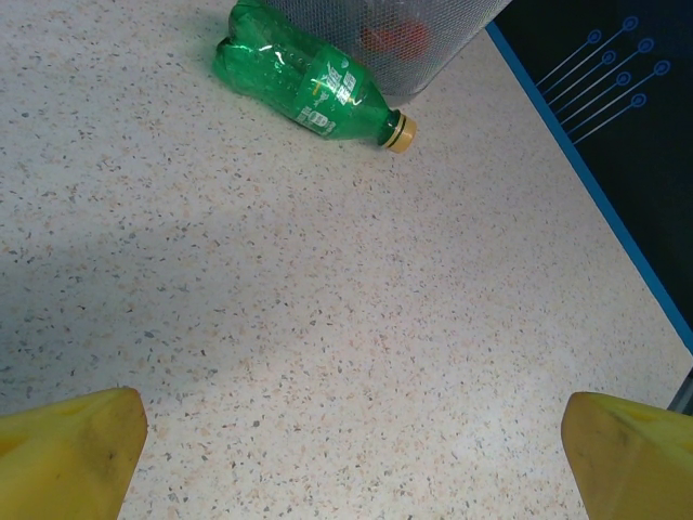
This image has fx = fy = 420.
Input: From the camera, how far is point (x=410, y=26)?
Output: 0.320 metres.
Input: From the camera, how far is point (x=419, y=393)?
Output: 0.290 metres.
Input: From the camera, how far is point (x=548, y=207)?
Output: 0.496 metres.
Input: From the camera, how far is point (x=152, y=362)?
Output: 0.214 metres.
Input: From the camera, how far is point (x=559, y=333)?
Output: 0.402 metres.
Input: From the camera, how far is point (x=53, y=355)?
Output: 0.194 metres.
Input: Depth to point (x=618, y=63), please.
Output: 0.571 metres.
Input: Between point (x=559, y=333) and point (x=53, y=355), how far is it?
Output: 0.400 metres.
